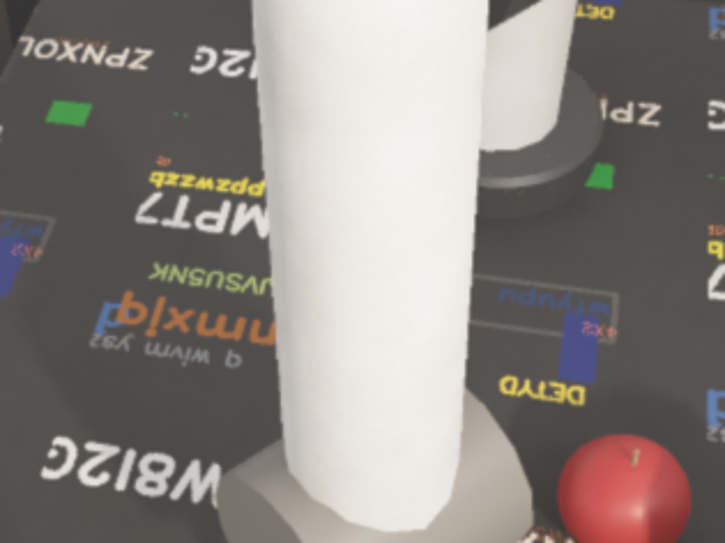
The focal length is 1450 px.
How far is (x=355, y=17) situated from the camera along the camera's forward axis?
38.4 centimetres

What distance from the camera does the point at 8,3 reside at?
207.2cm

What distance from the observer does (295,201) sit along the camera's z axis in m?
0.441

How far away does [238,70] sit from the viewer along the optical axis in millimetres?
1016

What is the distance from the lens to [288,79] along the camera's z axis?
1.339 ft
